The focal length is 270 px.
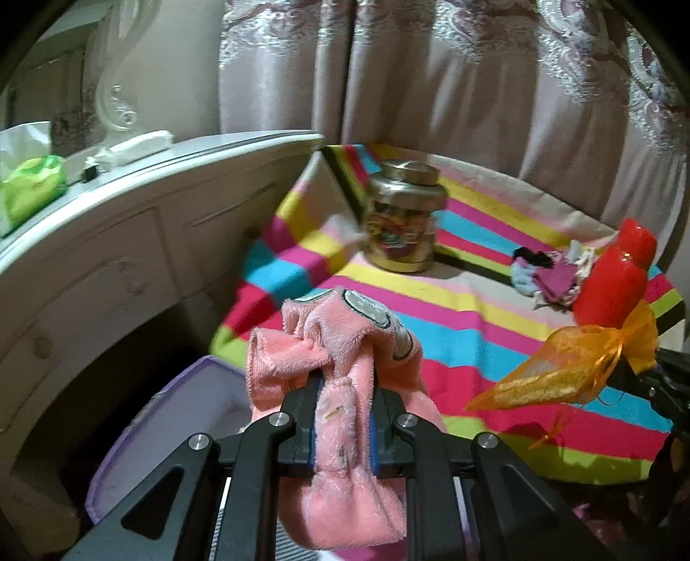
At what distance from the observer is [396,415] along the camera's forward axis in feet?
0.277

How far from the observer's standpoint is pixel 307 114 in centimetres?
51.3

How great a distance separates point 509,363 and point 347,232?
33.2 centimetres

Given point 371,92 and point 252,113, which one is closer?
point 371,92

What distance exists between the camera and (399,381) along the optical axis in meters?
0.133

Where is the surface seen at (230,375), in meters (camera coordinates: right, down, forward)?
(-0.129, 0.091, 0.278)

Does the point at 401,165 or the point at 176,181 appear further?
the point at 401,165

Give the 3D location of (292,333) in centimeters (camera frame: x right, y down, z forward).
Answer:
(-2.5, 1.8, 12.9)

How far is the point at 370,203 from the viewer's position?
396 mm

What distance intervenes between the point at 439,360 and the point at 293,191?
317 mm

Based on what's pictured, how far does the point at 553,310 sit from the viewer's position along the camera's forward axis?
384 millimetres

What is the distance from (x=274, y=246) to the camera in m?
0.374

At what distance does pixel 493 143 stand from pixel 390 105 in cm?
27.0

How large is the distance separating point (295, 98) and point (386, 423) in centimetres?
67.1

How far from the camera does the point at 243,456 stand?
0.205 ft

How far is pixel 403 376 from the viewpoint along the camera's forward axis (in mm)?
134

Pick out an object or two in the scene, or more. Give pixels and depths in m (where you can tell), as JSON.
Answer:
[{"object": "striped blanket", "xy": [474, 336], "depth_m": 0.320}, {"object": "gold-lidded jar", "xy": [403, 215], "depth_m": 0.375}, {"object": "white dresser", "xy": [108, 259]}, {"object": "pale purple box", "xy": [172, 397], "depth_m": 0.226}, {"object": "pink fleece cloth", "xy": [336, 345], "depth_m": 0.108}, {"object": "green pack", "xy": [30, 190]}]

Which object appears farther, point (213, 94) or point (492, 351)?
point (213, 94)
